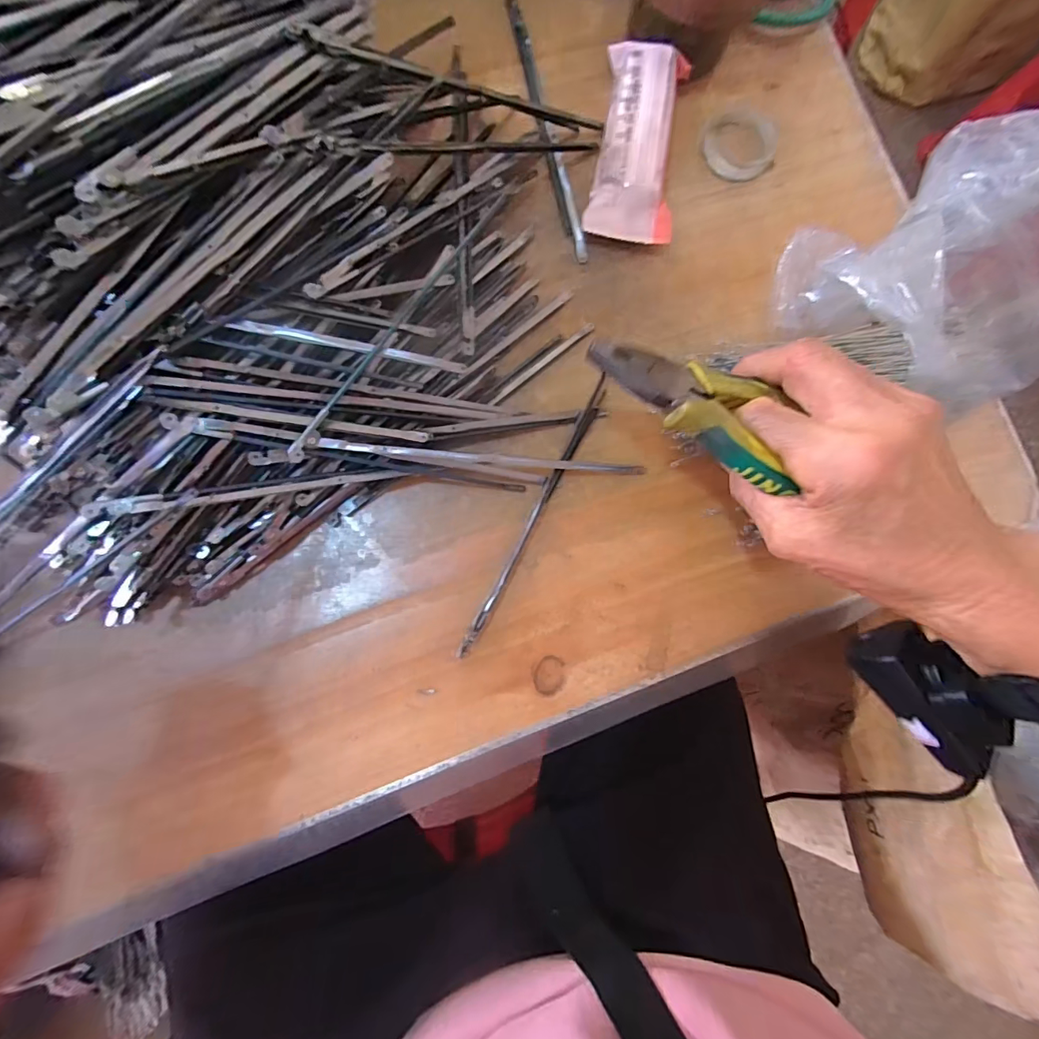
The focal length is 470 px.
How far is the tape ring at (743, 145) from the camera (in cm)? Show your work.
Opposite edges: (700, 145), (777, 145)
Physical size ≈ 5.0 cm
Size in the image = 777 − 700 = 77 px
Depth = focal length × physical size / size in the image = 470 × 5.0 / 77 = 30.5 cm
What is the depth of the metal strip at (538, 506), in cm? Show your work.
Opposite edges: (604, 382), (459, 658)
Physical size ≈ 17.3 cm
Size in the image = √((604 − 459)² + (658 − 382)²) = 312 px
Depth = focal length × physical size / size in the image = 470 × 17.3 / 312 = 26.1 cm
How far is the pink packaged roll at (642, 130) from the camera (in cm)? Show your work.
Opposite edges: (644, 41), (624, 242)
Physical size ≈ 12.4 cm
Size in the image = √((644 − 624)² + (242 − 41)²) = 202 px
Depth = focal length × physical size / size in the image = 470 × 12.4 / 202 = 28.9 cm
